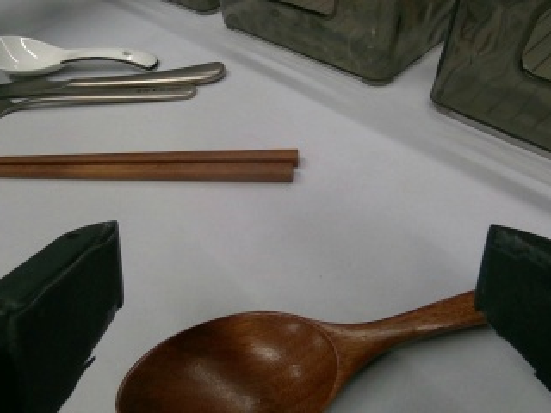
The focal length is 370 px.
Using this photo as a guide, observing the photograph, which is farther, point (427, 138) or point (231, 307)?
point (427, 138)

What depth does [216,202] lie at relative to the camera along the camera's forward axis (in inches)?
6.73

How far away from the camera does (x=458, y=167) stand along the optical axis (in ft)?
0.552

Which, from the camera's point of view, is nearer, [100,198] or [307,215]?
[307,215]

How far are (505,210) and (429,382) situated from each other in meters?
0.078

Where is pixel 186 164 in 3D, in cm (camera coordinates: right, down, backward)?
(-4.3, -2.1, -18.1)

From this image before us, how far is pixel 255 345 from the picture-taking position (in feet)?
0.384

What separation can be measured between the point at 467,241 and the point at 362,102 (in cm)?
9.7

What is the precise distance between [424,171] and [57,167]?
182mm

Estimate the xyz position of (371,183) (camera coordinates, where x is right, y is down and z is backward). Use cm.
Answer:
(4.2, -1.0, -16.8)

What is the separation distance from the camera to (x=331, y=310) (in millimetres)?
132

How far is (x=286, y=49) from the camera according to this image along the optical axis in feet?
0.826

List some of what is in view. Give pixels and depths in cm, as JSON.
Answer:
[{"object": "wooden spoon", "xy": [257, 357], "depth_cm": 11.5}]

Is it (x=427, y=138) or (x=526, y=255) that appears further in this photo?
(x=427, y=138)

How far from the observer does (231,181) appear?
0.584 ft

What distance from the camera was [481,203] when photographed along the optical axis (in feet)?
0.508

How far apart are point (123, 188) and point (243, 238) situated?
0.237 feet

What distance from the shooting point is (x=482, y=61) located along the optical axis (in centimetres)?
16.5
